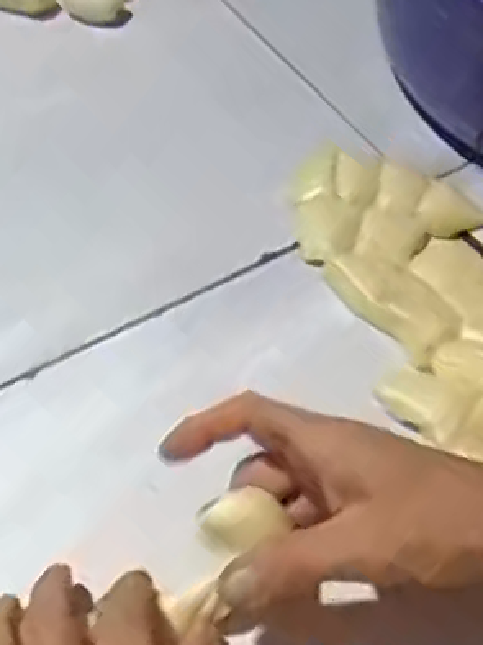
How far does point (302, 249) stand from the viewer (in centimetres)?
55.0

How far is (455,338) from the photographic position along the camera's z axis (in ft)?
1.66

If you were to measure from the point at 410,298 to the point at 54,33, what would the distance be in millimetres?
337

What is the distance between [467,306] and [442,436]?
9.0cm

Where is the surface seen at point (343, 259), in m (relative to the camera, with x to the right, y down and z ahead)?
(0.060, -0.037, 0.537)

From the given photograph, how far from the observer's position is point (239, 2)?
0.78 meters

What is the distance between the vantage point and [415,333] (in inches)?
20.01

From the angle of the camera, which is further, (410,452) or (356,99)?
(356,99)

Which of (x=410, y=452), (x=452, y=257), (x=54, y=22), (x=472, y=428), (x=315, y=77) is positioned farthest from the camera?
(x=315, y=77)

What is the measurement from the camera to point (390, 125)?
2.615ft

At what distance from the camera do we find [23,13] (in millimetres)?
660

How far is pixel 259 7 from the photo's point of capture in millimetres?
788

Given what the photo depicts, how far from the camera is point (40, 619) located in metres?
0.37

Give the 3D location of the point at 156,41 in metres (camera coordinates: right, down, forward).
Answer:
(-0.062, -0.205, 0.666)

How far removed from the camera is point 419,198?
0.57 m

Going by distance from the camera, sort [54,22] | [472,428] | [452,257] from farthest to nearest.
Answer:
1. [54,22]
2. [452,257]
3. [472,428]

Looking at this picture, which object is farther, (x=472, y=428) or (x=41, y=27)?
(x=41, y=27)

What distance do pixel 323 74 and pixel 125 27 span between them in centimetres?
20.4

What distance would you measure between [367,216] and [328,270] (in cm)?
5.7

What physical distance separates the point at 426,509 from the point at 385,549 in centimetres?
2.2

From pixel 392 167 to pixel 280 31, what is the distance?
0.900 feet

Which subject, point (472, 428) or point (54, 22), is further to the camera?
point (54, 22)

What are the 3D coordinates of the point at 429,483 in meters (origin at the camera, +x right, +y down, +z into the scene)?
(0.075, 0.064, 0.366)
